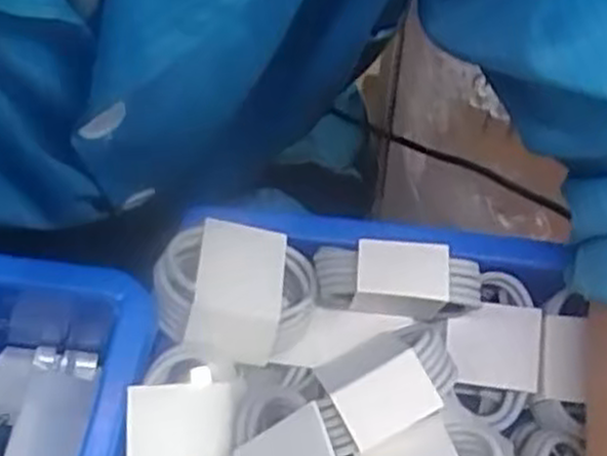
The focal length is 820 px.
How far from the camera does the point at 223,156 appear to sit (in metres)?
0.402

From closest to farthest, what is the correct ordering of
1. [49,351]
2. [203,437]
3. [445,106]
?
[203,437], [49,351], [445,106]

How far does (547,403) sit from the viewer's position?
0.338 meters

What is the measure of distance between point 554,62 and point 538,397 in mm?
137

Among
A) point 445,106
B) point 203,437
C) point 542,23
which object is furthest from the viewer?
point 445,106

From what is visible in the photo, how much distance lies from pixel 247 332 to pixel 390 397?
6.2 centimetres

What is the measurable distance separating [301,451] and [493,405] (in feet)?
0.339

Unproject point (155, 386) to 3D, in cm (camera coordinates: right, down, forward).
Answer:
(-5.3, 5.7, 29.8)

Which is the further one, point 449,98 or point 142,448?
point 449,98

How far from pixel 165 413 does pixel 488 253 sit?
0.155 metres

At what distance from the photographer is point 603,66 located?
272 mm

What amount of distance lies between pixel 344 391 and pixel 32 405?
0.127 meters

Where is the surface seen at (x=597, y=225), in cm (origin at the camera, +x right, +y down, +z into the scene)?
(11.1, -0.1, 30.7)

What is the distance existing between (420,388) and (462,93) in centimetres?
60.5

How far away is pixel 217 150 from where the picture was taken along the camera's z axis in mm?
391

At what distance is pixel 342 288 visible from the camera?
0.320 m

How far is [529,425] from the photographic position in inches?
13.70

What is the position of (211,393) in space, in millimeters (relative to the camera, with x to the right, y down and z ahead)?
(-34, 61, 304)

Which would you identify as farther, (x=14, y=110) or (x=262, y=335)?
(x=262, y=335)

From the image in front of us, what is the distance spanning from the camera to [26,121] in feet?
0.971

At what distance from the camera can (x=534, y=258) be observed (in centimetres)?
34.9

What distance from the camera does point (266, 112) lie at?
374 mm

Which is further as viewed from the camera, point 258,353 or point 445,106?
point 445,106
